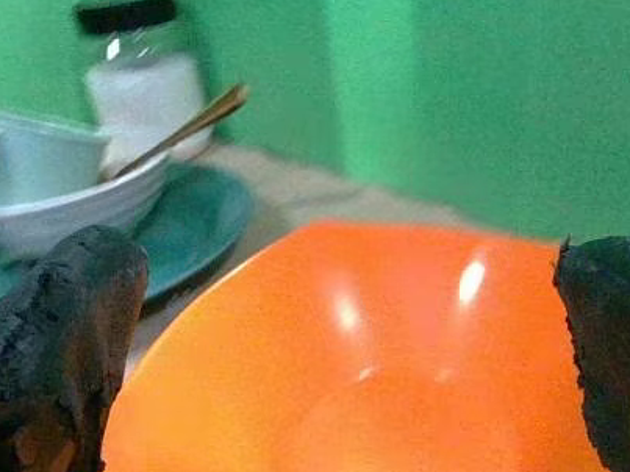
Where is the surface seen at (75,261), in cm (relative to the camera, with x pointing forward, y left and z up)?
(8.2, 3.1, -0.3)

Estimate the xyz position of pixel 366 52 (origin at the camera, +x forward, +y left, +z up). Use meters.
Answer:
(0.418, -0.035, 0.122)

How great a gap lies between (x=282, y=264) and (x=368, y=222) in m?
0.162

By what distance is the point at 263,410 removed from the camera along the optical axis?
0.825 feet

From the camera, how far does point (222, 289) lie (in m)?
0.267

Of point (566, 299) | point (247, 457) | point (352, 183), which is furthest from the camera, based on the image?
point (352, 183)

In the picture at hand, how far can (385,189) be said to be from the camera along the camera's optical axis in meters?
0.458

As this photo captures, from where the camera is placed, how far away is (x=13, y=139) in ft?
1.213

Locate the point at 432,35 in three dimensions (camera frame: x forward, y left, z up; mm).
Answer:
(370, -69, 119)

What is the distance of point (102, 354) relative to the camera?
82 mm

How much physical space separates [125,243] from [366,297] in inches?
7.66

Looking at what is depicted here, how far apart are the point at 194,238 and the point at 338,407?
19.5 cm

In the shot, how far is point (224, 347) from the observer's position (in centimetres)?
25.6

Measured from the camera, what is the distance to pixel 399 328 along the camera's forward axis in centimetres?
27.5

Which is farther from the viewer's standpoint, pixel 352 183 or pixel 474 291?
pixel 352 183

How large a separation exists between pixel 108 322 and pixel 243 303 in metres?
0.184

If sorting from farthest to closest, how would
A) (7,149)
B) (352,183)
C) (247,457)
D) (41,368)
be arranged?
(352,183), (7,149), (247,457), (41,368)

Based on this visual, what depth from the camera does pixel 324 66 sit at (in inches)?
17.98

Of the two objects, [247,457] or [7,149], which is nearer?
[247,457]

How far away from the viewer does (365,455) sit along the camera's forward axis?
0.793 ft

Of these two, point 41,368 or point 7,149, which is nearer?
point 41,368

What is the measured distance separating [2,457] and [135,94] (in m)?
0.512

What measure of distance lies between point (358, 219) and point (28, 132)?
0.710ft
